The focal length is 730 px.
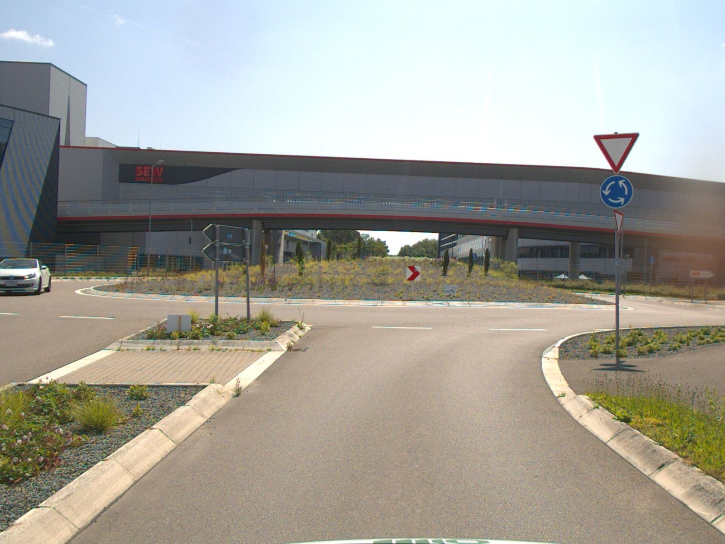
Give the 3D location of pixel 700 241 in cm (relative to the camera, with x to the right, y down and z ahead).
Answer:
(3202, -277, 6807)

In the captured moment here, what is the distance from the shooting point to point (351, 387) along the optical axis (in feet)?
30.4

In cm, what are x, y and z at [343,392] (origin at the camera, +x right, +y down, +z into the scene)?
(-22, 138, 883)

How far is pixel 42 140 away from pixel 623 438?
7055 cm

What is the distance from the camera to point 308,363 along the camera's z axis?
1129 centimetres

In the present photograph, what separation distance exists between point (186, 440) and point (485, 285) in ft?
85.8

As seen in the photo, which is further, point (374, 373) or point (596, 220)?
point (596, 220)

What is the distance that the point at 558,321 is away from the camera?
20.4 metres

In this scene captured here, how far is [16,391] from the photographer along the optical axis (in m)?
8.12

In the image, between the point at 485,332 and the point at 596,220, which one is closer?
the point at 485,332

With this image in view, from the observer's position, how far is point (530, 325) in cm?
1903

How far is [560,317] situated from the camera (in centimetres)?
2197

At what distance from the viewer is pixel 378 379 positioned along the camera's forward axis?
32.4 ft

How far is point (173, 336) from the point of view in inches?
536

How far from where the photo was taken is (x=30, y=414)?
6524mm

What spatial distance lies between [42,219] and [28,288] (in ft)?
140

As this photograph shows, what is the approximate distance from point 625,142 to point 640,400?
742cm

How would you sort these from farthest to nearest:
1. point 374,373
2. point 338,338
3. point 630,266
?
point 630,266, point 338,338, point 374,373

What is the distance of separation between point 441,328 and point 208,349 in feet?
21.5

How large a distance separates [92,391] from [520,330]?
12.1 m

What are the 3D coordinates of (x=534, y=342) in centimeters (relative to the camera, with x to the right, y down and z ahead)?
(351, 136, 1478)

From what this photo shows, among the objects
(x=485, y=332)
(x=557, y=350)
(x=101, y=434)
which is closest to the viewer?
(x=101, y=434)
